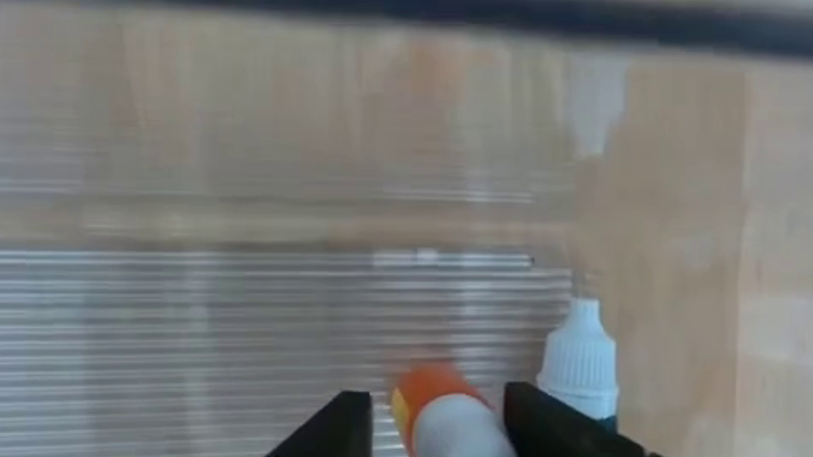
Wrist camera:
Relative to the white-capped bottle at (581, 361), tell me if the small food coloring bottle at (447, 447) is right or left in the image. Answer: Left.
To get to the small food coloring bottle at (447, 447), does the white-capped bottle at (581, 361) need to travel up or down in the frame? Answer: Down.
